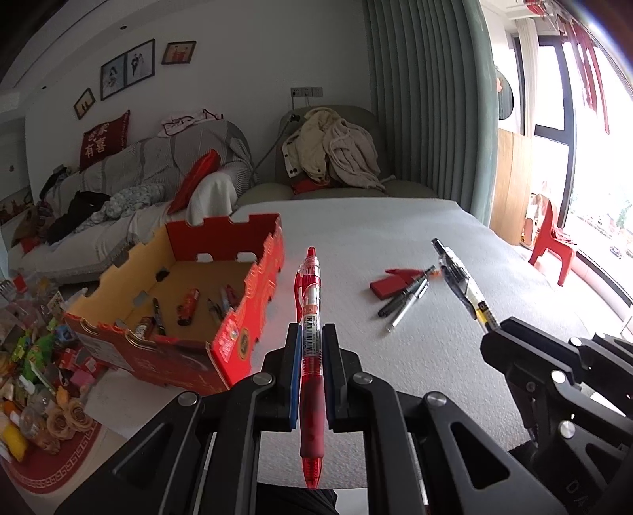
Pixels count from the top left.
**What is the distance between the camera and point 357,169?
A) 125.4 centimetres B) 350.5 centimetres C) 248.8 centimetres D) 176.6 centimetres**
A

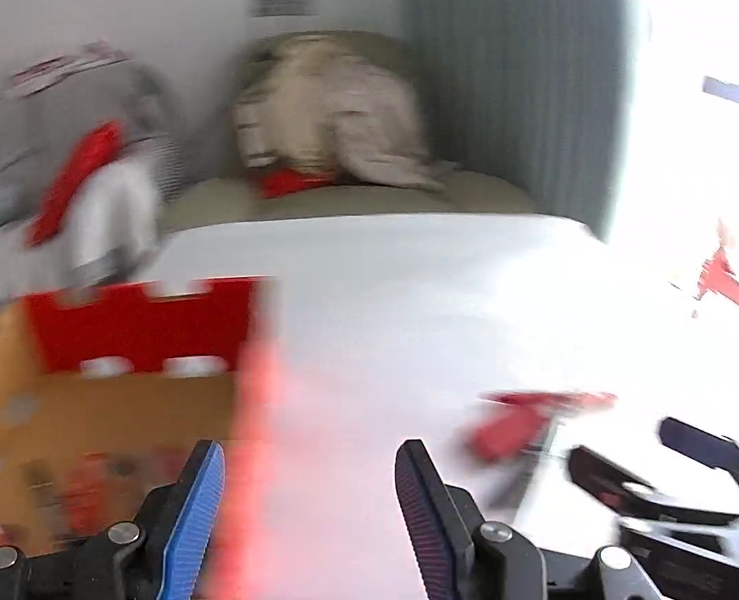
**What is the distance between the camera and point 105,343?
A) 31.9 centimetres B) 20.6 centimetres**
A

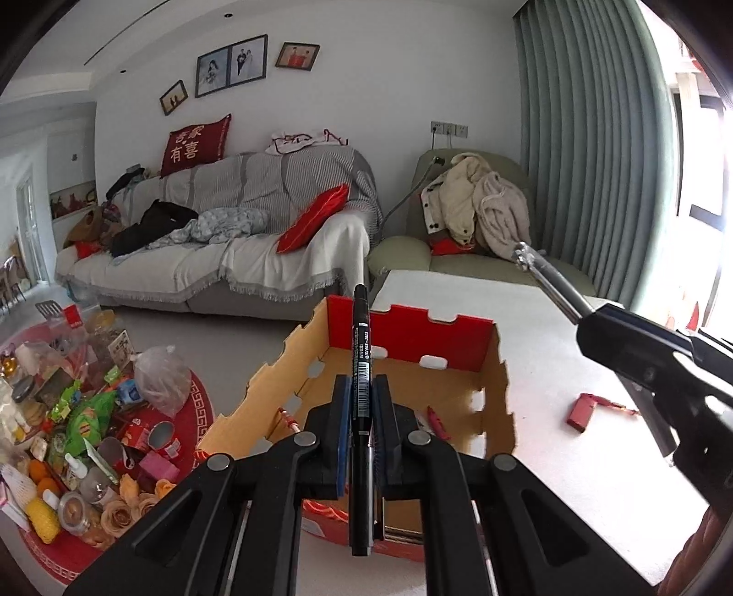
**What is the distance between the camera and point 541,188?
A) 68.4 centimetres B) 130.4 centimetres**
B

